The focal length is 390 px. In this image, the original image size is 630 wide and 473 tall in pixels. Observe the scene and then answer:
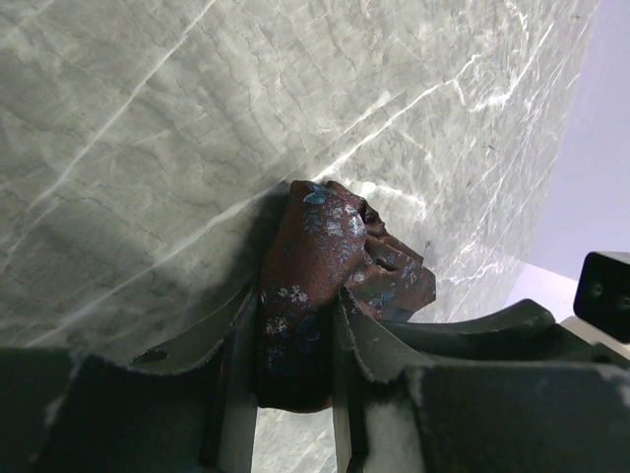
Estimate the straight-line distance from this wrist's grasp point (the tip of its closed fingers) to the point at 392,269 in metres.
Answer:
0.047

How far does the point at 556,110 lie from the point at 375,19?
0.446 metres

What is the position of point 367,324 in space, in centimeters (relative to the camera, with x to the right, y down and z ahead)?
(1.4, 2.2, 9.8)

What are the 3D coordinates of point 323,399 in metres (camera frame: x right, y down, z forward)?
(0.003, 0.053, 0.126)

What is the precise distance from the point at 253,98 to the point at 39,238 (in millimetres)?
69

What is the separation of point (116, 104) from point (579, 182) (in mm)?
743

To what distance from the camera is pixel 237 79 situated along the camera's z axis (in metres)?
0.111

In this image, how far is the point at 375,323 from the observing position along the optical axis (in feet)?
0.321

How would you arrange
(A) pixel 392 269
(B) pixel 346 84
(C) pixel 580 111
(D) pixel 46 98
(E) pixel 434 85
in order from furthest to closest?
(C) pixel 580 111 > (E) pixel 434 85 > (A) pixel 392 269 > (B) pixel 346 84 > (D) pixel 46 98

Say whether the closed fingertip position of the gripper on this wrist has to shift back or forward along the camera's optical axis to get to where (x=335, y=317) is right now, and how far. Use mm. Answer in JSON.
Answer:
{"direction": "back", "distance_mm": 41}

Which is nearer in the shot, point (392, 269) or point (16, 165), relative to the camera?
point (16, 165)

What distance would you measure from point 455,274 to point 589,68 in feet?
1.156

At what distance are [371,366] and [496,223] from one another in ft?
1.440

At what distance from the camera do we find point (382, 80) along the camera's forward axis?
16.7cm

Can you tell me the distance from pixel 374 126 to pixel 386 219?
6.2cm

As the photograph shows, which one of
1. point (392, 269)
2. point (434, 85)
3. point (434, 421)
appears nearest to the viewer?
point (434, 421)

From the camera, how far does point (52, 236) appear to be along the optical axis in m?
0.089

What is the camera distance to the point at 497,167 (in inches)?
14.29

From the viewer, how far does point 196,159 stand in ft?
0.364

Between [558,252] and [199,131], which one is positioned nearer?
[199,131]

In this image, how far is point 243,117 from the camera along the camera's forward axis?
118 mm

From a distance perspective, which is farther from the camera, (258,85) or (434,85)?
(434,85)

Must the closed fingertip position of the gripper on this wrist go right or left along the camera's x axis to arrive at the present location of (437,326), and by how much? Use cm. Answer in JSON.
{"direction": "right", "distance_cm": 7.2}

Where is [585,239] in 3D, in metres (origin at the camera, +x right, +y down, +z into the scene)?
(0.520, 0.002, 0.730)

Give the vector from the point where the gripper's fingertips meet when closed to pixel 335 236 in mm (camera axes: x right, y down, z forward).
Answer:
(13, -19, -23)

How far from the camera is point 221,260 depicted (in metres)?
0.133

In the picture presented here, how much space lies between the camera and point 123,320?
112mm
